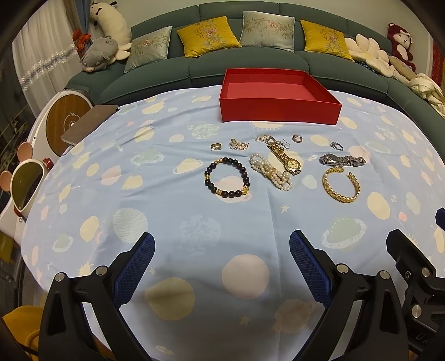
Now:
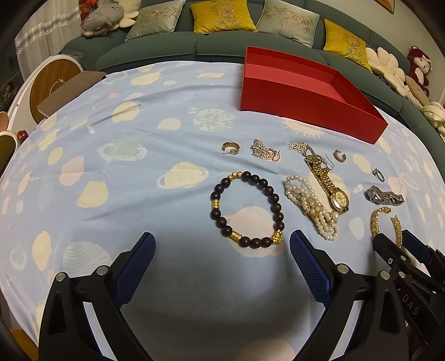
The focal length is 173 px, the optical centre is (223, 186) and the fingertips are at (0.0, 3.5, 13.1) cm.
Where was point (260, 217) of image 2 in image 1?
[234, 181]
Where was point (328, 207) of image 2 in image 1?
[282, 170]
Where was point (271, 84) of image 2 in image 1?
[240, 100]
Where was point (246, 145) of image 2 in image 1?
[225, 143]
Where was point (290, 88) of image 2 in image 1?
[255, 99]
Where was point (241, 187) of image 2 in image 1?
[222, 167]
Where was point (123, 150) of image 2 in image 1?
[148, 157]
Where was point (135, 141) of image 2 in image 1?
[155, 151]
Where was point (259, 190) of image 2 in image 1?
[234, 167]
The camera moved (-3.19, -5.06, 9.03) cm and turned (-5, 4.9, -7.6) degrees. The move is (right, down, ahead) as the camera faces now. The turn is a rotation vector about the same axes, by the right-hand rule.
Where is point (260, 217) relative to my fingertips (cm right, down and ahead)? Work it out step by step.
In image 1: (234, 181)
Lens distortion: small
Corrected for the turn = (234, 181) rotated by (5, -4.9, 7.6) degrees = (221, 166)
Disparity in y = 166 − 217 = -51 px
Pixels from centre = 166 − 186 = -20 px
Depth = (focal length × move down − pixels from centre × move ahead) / disparity = (173 × (-5.06) − (-20) × 9.03) / (-51) = (-875.38 − (-180.6)) / (-51) = -694.78 / (-51) = 13.6 cm
Right of the camera = (x − centre x) × depth / focal length = (260 − 223) × 13.6 / 173 = 2.9 cm
Down from the camera = (y − centre y) × depth / focal length = (217 − 186) × 13.6 / 173 = 2.4 cm
Offset = (right, down, depth) − fingertips = (2.9, 2.4, 13.6) − (0.0, 3.5, 13.1) = (2.9, -1.1, 0.5) cm
Between the fingers? maybe
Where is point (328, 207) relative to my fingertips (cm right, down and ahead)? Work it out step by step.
In image 1: (282, 170)
Lens distortion: too large to triangulate
Depth ≈ 13.9 cm
Right of the camera ≈ 9.8 cm
Down from the camera ≈ 1.9 cm
Offset = (right, down, depth) − fingertips = (9.8, 1.9, 13.9) − (0.0, 3.5, 13.1) = (9.8, -1.6, 0.8) cm
Between the fingers? no
